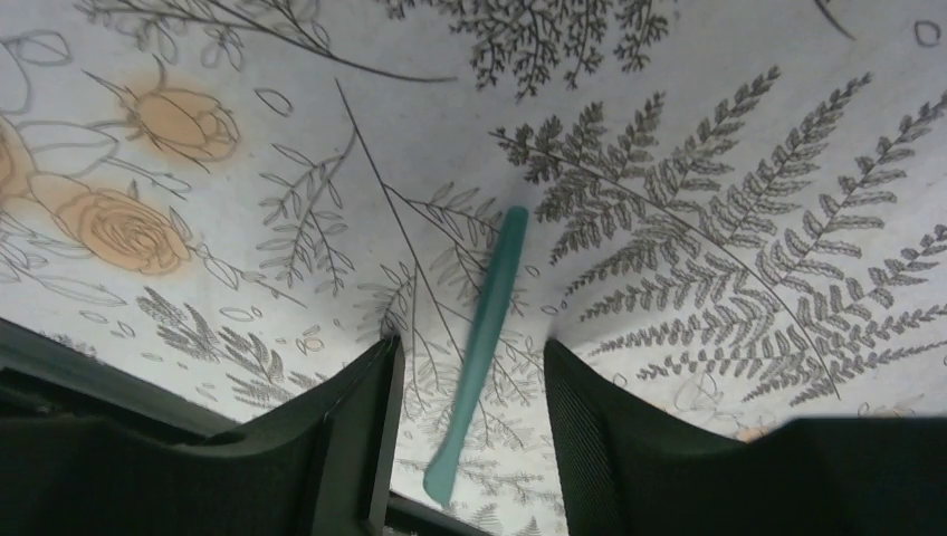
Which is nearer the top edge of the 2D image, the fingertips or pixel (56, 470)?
The fingertips
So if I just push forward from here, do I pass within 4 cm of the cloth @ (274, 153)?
No
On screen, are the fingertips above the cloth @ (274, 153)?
No
